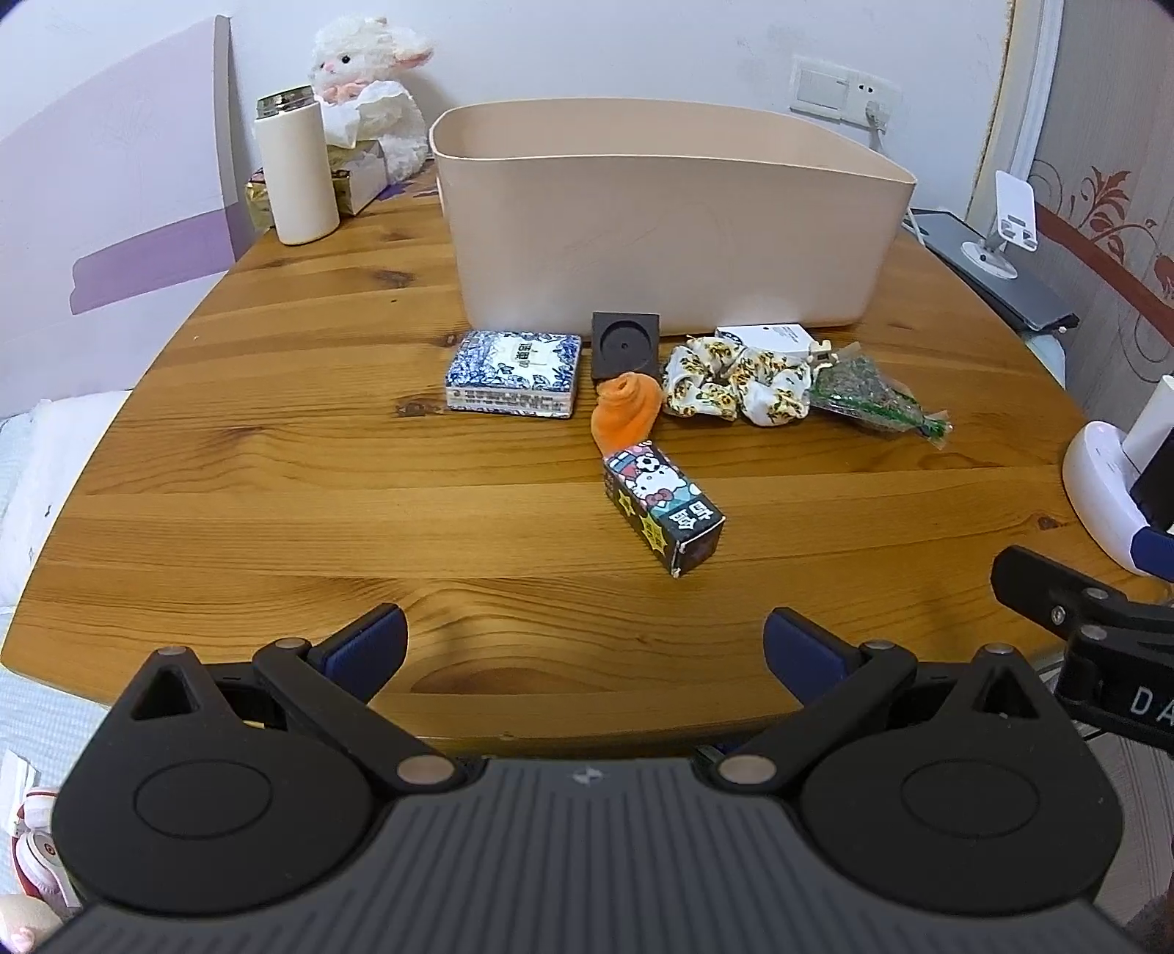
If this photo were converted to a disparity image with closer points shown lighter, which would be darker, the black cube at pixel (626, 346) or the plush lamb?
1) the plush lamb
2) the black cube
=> 1
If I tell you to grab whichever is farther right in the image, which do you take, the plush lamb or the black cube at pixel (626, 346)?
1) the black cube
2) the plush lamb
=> 1
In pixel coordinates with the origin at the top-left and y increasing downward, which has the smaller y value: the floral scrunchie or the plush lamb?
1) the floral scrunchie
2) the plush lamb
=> 2
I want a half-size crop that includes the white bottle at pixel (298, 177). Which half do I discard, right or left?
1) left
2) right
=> 2
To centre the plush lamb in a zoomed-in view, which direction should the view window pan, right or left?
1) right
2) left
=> 2
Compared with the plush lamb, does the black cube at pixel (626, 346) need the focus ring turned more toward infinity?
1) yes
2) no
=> 2
